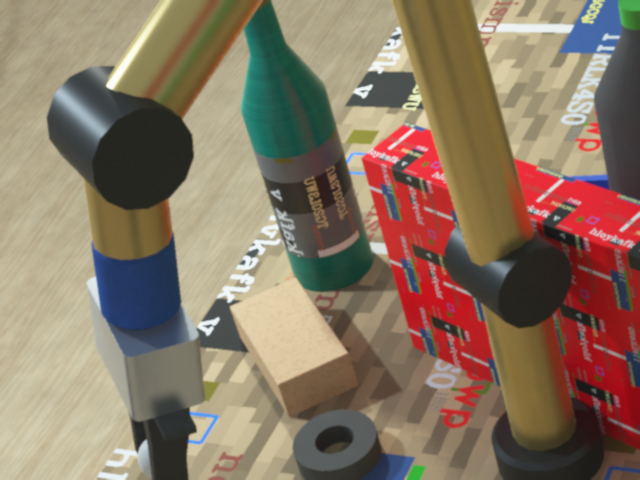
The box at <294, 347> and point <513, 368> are 26 centimeters apart.
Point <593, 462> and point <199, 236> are 156 centimeters apart.
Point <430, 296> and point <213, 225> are 143 centimeters apart.
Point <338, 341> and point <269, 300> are 10 centimeters apart.
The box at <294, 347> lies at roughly 147 centimeters from the camera.
